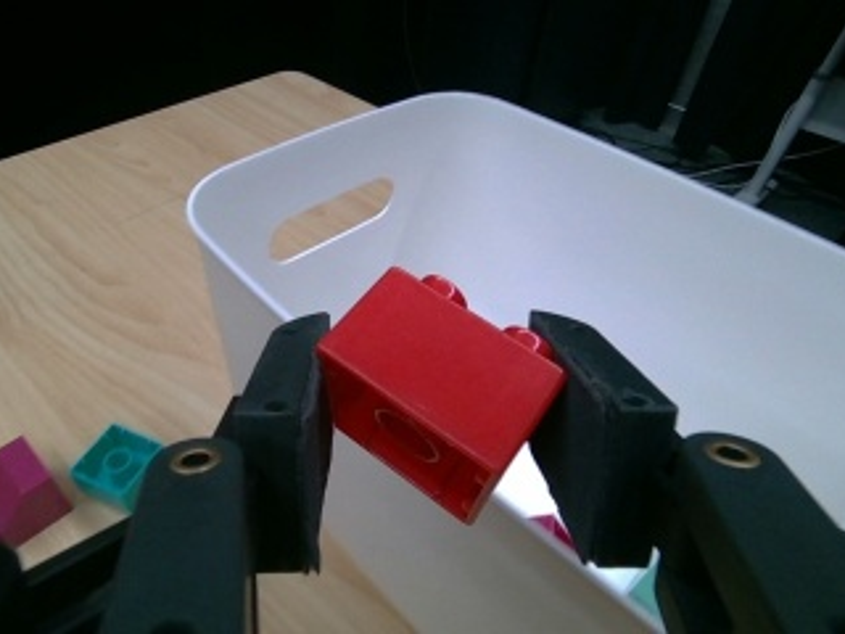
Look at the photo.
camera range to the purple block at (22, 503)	25.1 cm
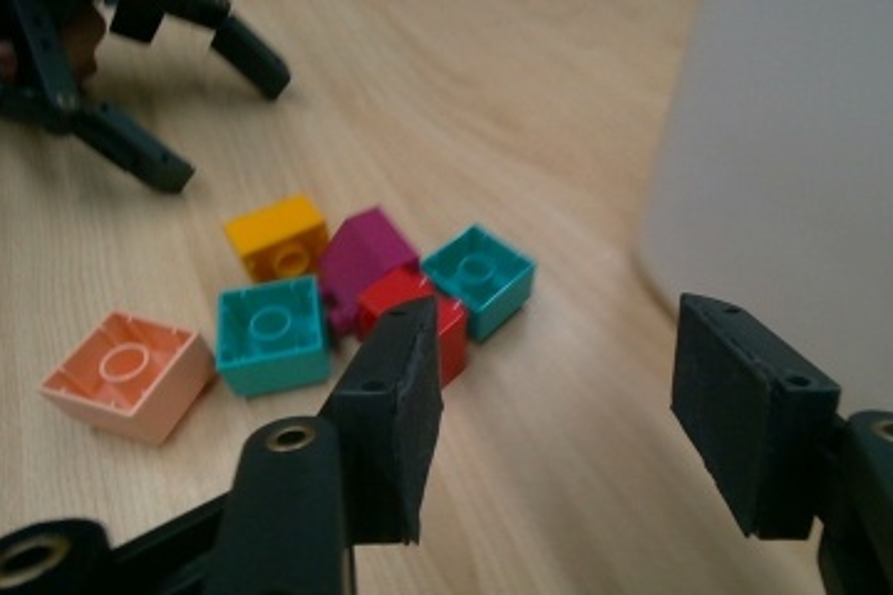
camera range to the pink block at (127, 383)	16.0 cm
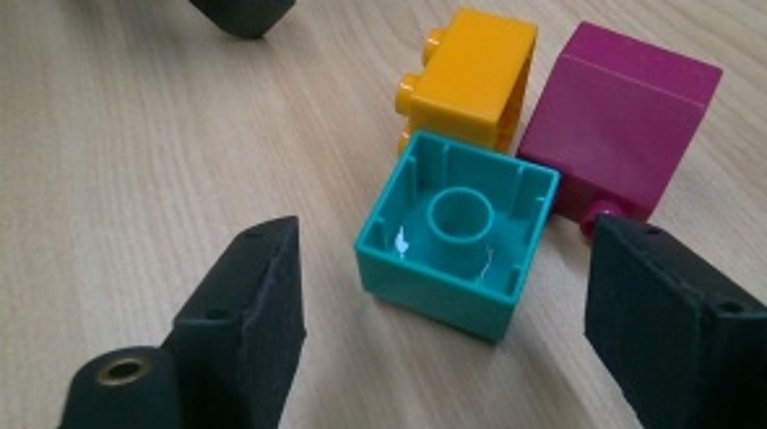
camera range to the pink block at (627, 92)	11.4 cm
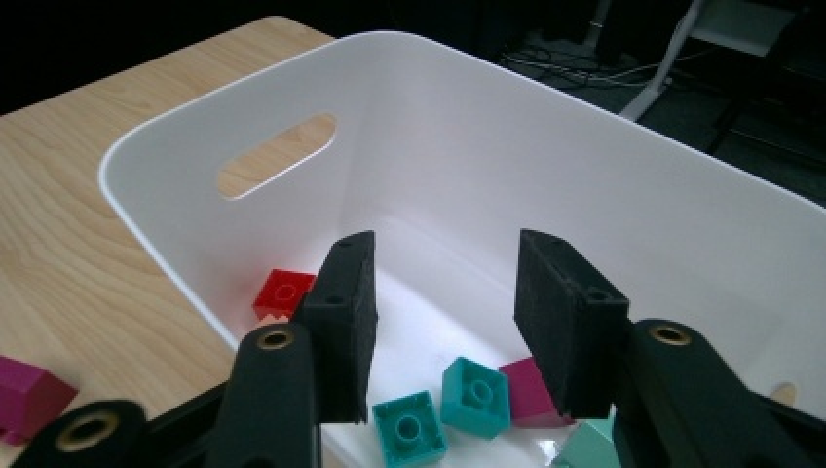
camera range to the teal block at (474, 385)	23.3 cm
